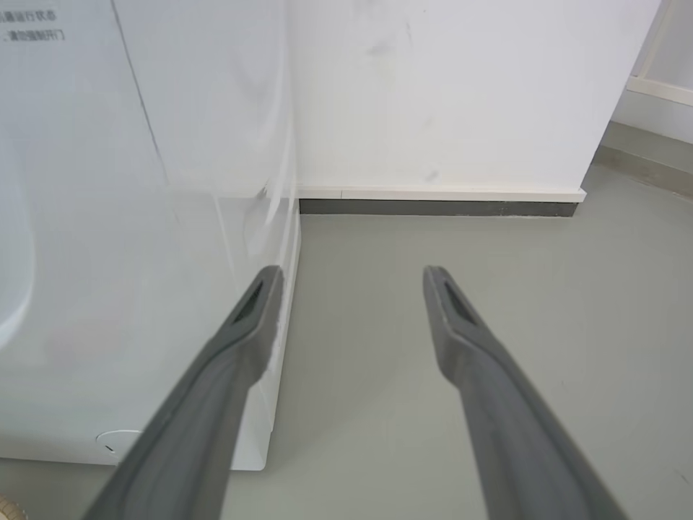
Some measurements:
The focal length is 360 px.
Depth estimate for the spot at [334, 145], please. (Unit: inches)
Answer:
31.1 in
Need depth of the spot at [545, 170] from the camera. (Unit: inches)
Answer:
31.8 in
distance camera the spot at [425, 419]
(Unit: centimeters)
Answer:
49.3 cm
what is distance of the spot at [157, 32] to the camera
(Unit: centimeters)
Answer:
15.7 cm
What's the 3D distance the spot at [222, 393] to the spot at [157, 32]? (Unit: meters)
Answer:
0.168 m
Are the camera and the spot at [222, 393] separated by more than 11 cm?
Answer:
no
